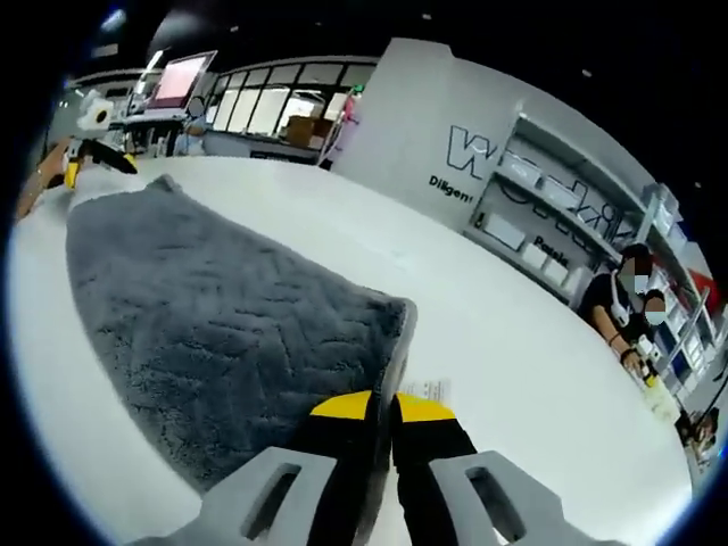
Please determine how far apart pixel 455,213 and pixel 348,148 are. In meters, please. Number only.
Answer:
1.407
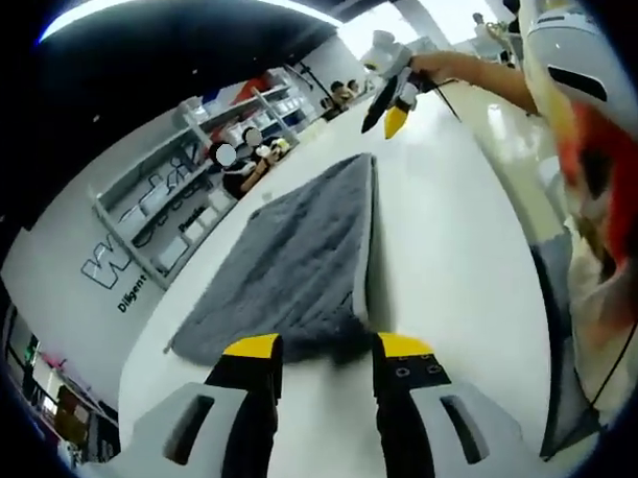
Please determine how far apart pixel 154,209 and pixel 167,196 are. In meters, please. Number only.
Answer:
0.267
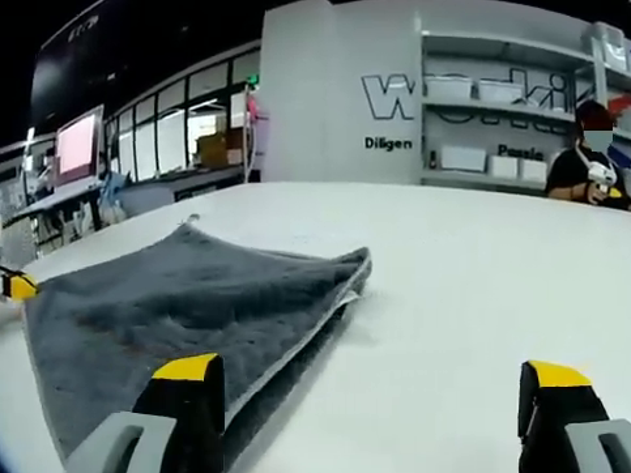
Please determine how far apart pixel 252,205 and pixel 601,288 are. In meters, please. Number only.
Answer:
0.759
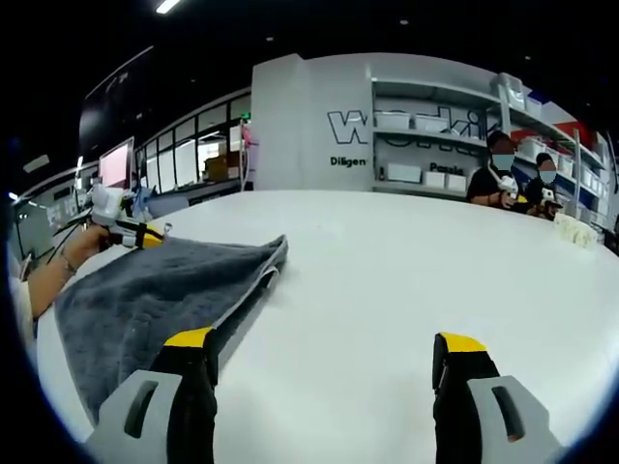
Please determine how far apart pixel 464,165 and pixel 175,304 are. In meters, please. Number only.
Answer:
2.876
